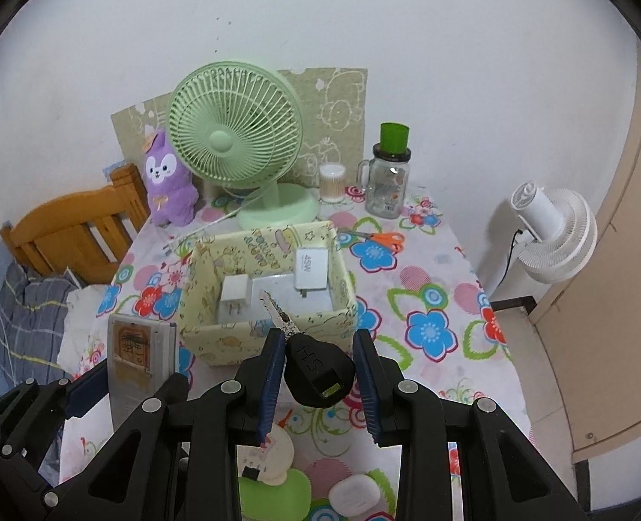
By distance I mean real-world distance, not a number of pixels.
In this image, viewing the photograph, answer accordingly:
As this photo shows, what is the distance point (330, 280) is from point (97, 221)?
0.74 meters

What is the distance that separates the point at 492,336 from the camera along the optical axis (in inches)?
12.83

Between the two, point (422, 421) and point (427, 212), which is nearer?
point (422, 421)

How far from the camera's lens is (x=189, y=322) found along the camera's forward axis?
0.883ft

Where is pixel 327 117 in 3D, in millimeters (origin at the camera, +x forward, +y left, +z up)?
(505, -15, 306)

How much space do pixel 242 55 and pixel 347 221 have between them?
40.9 centimetres

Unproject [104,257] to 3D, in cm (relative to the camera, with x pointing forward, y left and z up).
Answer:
(70.5, 76.5, 1.8)

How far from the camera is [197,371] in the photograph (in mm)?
307

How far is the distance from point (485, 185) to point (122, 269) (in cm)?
93.9

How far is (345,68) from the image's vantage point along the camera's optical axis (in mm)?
428

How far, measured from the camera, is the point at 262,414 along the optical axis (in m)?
0.07

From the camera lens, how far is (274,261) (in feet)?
1.27

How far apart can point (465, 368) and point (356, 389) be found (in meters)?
0.15

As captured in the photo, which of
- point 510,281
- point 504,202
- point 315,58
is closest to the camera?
point 315,58

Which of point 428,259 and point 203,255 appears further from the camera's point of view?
point 428,259

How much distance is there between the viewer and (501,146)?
0.54 meters

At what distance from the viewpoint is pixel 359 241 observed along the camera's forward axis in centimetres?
47.8

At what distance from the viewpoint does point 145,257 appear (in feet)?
1.55

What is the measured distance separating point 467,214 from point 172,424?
829 millimetres

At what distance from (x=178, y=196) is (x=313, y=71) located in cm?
38.1

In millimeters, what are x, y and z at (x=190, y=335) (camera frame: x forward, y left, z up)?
(240, 133, -76)

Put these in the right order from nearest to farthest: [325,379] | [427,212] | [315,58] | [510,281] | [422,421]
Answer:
[422,421] → [325,379] → [315,58] → [427,212] → [510,281]

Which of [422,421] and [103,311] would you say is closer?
[422,421]
